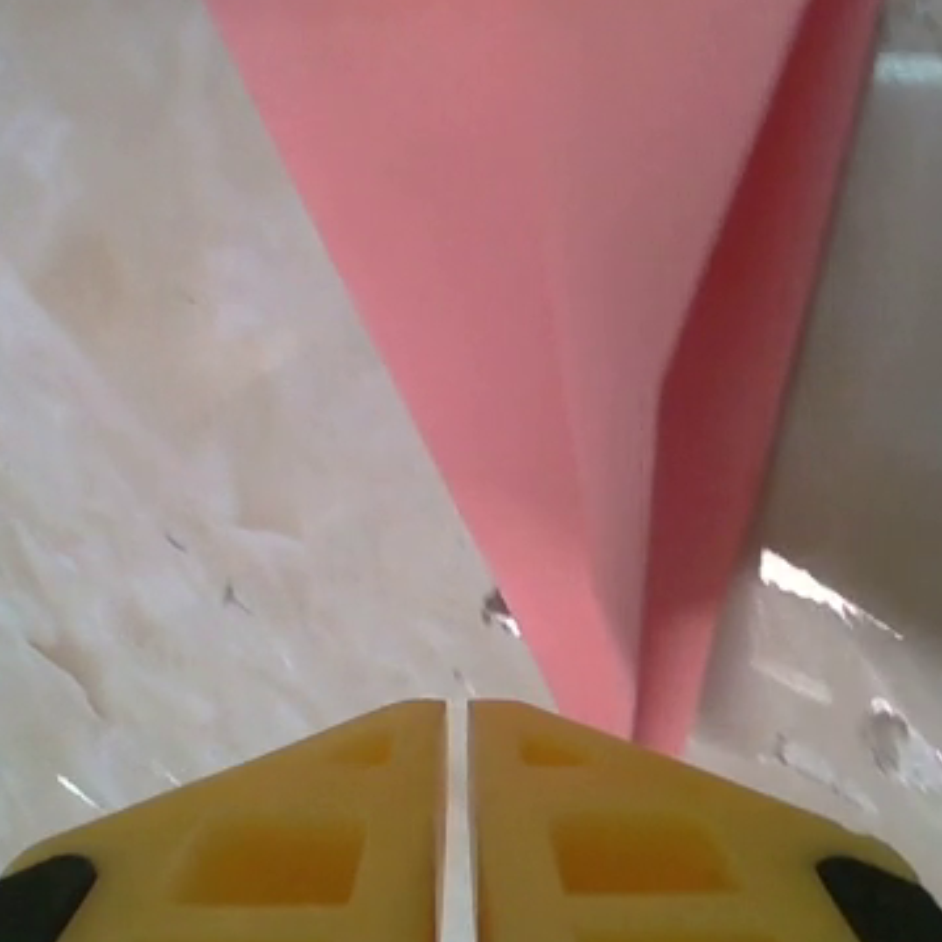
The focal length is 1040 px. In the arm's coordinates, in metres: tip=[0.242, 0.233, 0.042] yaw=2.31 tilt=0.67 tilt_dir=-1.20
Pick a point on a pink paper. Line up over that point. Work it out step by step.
Pink paper: at (515, 32)
Spot straight below the gripper: (632, 609)
Offset right in the picture ≈ -0.015 m
Offset up in the picture ≈ 0.065 m
Picture right, in the arm's axes = (cos(yaw), sin(yaw)) = (cos(2.31), sin(2.31)) = (-0.674, 0.739)
Picture up, in the arm's axes = (-sin(yaw), cos(yaw)) = (-0.739, -0.674)
Move = offset right * picture right + offset up * picture up = -0.015 * (-0.674, 0.739) + 0.065 * (-0.739, -0.674) = (-0.038, -0.055) m
Target = tip + move = (0.242, 0.233) + (-0.038, -0.055) = (0.204, 0.178) m
Length of the move = sqrt((-0.038)^2 + (-0.055)^2) = 0.067 m
Lined up before the move (within 0.02 m)? 0.067 >= 0.02, so no
